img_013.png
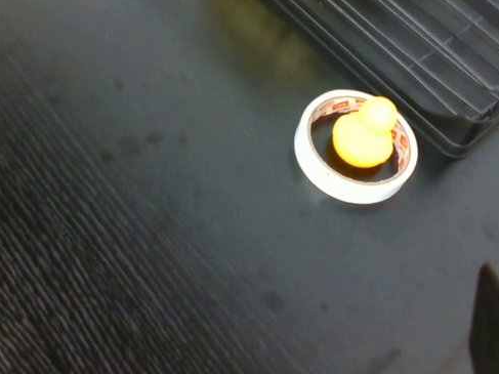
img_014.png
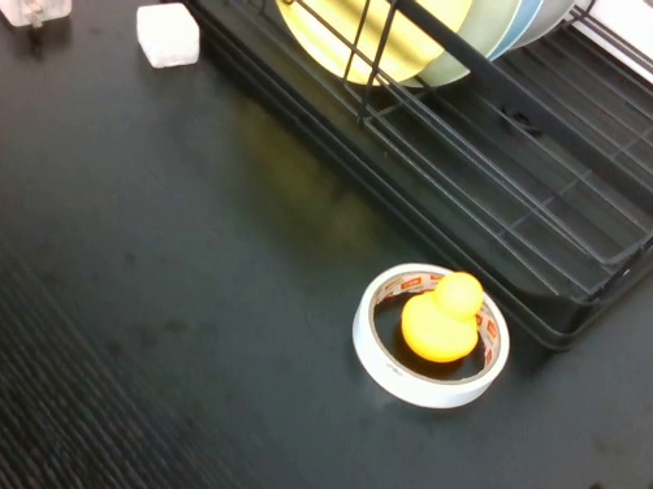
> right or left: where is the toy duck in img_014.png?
Right.
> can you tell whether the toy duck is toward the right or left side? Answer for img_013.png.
Right.
